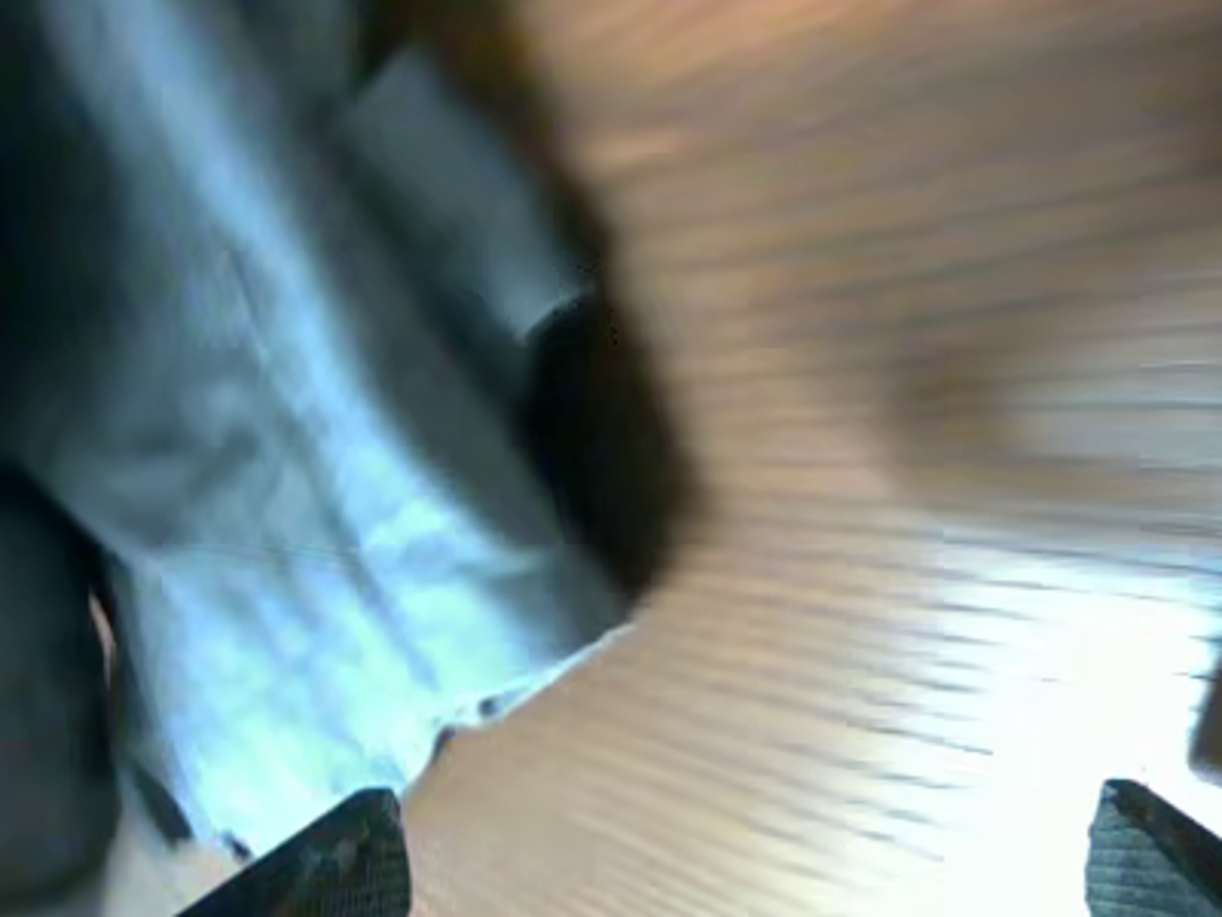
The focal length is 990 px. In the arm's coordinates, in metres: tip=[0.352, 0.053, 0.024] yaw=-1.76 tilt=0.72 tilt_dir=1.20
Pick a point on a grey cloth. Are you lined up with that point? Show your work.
Grey cloth: pixel (230, 417)
Spot straight below the gripper: (940, 716)
Gap right in the image: about -0.115 m
Gap up in the image: about 0.026 m
Image right, in the arm's axes = (cos(yaw), sin(yaw)) = (cos(-1.76), sin(-1.76)) = (-0.188, -0.982)
Image up, in the arm's axes = (-sin(yaw), cos(yaw)) = (0.982, -0.188)
Move = gap right * image right + gap up * image up = -0.115 * (-0.188, -0.982) + 0.026 * (0.982, -0.188) = (0.047, 0.108) m
New position = tip + move = (0.352, 0.053) + (0.047, 0.108) = (0.399, 0.161) m
Distance to move = sqrt(0.047^2 + 0.108^2) = 0.118 m
Lined up (within 0.02 m)? 0.118 >= 0.02, so no
